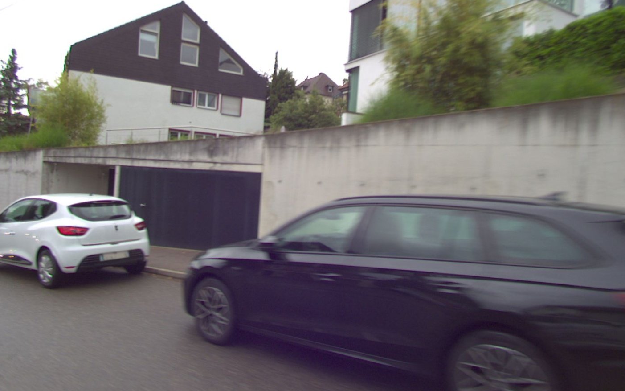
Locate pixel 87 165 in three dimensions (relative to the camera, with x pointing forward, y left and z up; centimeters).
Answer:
(1371, 718, 94)

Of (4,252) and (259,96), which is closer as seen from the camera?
(4,252)

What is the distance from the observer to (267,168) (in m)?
9.71

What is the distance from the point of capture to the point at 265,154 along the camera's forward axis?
974cm

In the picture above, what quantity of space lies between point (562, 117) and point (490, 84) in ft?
9.69

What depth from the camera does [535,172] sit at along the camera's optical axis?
21.7 ft

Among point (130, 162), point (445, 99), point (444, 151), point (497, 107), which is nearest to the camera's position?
point (444, 151)

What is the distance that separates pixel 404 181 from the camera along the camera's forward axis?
7.83 meters

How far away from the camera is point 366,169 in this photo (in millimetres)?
8261

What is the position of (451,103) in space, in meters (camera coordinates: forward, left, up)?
(9.42, -2.87, 1.86)

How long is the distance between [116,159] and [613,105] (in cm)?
1199

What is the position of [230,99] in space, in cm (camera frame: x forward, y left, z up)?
(2887, 543, 616)

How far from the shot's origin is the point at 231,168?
1029 cm

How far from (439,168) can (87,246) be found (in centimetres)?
574

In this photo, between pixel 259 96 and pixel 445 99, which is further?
pixel 259 96

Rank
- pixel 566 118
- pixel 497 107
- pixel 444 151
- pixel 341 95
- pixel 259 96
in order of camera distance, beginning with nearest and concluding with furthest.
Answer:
pixel 566 118, pixel 444 151, pixel 497 107, pixel 259 96, pixel 341 95

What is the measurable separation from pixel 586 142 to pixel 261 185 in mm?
6041

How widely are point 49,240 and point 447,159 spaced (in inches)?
251

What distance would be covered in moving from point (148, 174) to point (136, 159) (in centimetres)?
71

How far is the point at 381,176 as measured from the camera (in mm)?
8103

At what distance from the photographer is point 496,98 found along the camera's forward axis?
9.33m

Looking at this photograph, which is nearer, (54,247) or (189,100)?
(54,247)

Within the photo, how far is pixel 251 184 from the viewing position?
9993 millimetres
